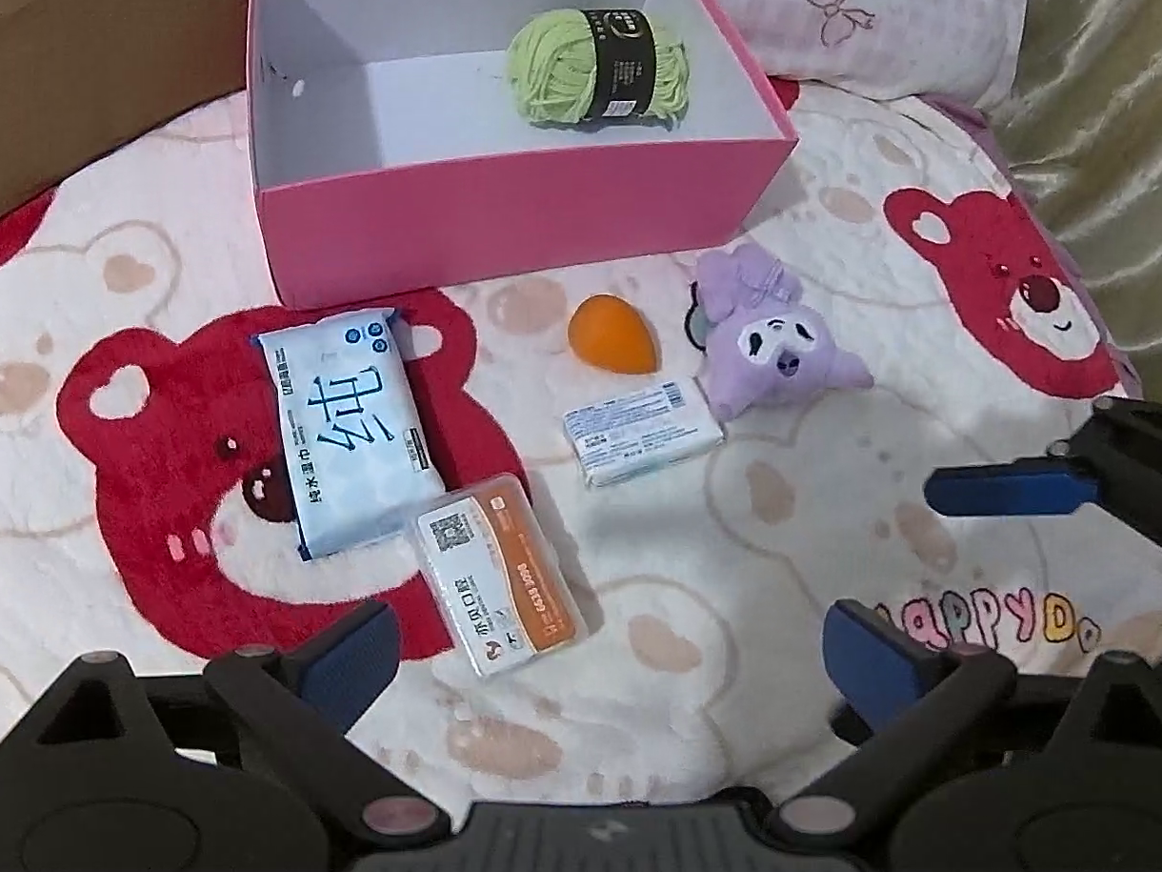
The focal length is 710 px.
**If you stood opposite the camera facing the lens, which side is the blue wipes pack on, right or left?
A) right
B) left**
A

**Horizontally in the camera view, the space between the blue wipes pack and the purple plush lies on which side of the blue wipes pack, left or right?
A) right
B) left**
A

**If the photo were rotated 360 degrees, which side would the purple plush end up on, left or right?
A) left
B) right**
B

